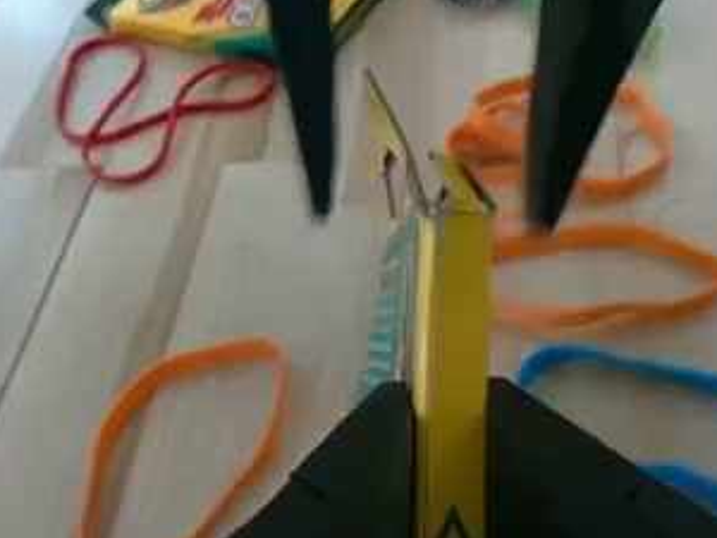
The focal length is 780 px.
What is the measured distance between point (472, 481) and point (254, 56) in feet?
0.789

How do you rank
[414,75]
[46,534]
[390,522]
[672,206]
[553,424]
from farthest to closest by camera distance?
[414,75], [672,206], [46,534], [553,424], [390,522]

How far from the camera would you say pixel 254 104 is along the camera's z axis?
11.31 inches

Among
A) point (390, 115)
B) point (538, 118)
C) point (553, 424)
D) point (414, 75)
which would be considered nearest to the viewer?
point (553, 424)

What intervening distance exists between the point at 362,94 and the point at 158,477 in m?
0.155

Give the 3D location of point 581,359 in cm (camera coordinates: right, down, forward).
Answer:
(5.9, 2.4, 20.3)

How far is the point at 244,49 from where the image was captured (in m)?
0.300

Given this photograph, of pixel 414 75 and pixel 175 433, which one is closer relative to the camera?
pixel 175 433

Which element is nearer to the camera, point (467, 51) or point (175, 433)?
point (175, 433)

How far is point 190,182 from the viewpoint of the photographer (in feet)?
0.870

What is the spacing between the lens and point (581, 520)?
2.61 inches

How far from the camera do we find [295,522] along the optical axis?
0.214 feet

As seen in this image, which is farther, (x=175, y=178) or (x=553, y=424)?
(x=175, y=178)

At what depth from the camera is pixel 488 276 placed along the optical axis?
0.325 feet

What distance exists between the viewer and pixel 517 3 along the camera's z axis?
309mm

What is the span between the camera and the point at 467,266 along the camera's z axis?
3.89 inches

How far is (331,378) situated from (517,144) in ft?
0.331

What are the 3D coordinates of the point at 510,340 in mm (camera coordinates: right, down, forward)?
(41, 19, 209)

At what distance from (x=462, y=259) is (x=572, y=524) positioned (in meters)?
0.040

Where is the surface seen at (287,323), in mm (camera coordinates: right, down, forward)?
(-20, 16, 222)

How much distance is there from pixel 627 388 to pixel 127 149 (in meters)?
0.188

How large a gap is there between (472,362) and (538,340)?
0.385 feet

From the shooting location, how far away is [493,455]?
0.090 m
